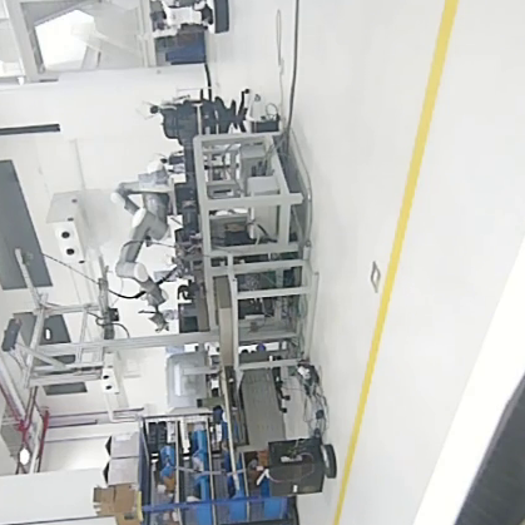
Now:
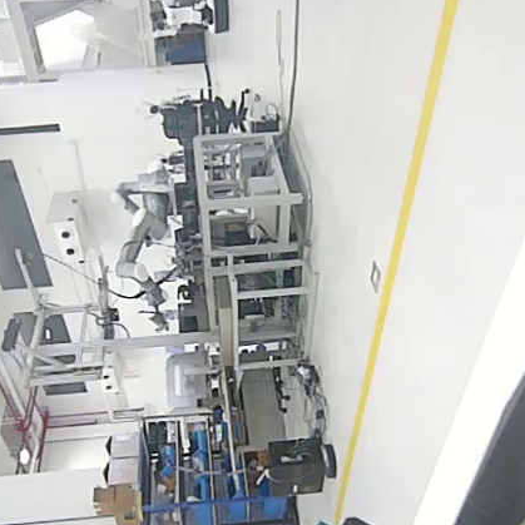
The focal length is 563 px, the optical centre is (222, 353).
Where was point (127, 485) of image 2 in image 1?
[126, 485]
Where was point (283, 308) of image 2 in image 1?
[283, 308]
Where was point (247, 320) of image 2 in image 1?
[247, 320]
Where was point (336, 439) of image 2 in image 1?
[336, 439]
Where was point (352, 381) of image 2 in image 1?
[352, 381]
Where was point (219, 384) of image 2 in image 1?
[219, 384]
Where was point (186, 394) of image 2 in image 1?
[185, 394]
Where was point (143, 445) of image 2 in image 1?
[143, 445]
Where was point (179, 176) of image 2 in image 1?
[179, 176]
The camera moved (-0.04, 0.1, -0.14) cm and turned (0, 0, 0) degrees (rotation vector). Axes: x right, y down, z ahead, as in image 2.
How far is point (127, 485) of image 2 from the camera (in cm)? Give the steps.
In image 1: (126, 485)
Lens distortion: small
Without the rotation = (126, 485) rotated by (0, 0, 0) degrees = (126, 485)
Parallax in x = 126 - 127 = -1 px, too small to triangulate
Depth ≈ 601.6 cm
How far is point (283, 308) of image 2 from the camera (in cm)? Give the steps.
In image 1: (283, 308)
Lens distortion: small
Without the rotation = (283, 308) rotated by (0, 0, 0) degrees = (283, 308)
Parallax in x = 283 - 283 = 0 px, too small to triangulate
Depth ≈ 486.2 cm
